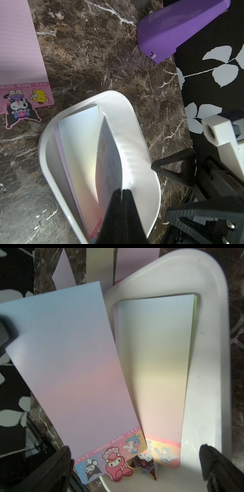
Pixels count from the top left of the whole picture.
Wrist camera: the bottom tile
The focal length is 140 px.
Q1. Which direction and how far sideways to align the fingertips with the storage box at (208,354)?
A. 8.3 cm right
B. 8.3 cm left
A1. A. 8.3 cm right

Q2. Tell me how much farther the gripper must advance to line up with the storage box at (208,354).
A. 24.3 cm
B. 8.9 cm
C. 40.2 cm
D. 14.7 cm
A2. B. 8.9 cm

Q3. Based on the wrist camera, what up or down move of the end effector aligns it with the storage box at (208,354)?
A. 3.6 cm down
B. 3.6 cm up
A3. B. 3.6 cm up

